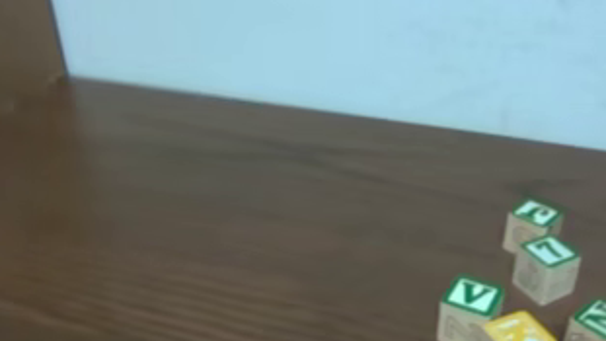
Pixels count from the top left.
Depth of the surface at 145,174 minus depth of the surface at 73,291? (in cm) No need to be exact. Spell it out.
fourteen centimetres
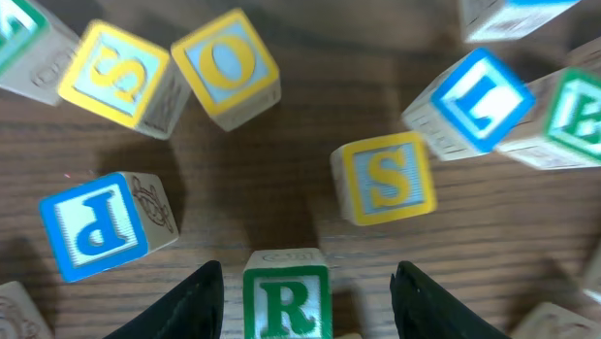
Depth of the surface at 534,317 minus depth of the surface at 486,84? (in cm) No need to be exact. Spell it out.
two centimetres
